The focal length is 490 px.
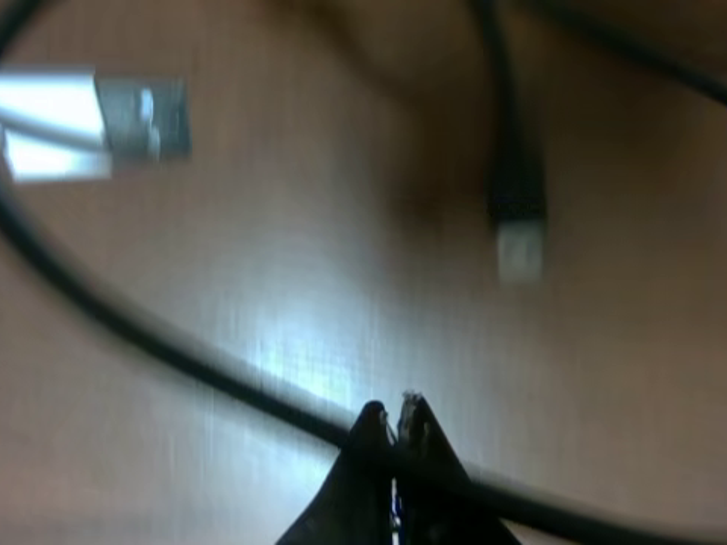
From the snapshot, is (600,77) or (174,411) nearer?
(600,77)

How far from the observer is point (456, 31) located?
0.436ft

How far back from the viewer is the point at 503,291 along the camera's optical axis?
0.14m

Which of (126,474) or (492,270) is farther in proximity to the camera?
(126,474)

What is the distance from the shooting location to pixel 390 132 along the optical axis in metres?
0.14

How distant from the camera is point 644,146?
0.13 m

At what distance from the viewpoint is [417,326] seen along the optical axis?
0.490ft

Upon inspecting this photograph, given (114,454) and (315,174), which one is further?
(114,454)

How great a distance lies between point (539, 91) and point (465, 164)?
1.10 inches

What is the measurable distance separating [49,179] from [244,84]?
0.07 meters

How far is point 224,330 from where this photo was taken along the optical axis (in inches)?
6.14

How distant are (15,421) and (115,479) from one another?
39 mm

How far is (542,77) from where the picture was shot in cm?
13.3

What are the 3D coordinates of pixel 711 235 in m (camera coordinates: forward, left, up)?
(0.136, -0.100, 0.011)

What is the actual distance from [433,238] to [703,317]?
8.3 centimetres

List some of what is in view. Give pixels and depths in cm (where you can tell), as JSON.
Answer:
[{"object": "white plug", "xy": [93, 117], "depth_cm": 14.7}, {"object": "black plug", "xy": [517, 227], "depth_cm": 14.1}, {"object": "black cable", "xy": [100, 295]}]

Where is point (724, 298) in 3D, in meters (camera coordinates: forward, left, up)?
(0.139, -0.106, -0.008)

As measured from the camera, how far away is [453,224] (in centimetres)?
14.3
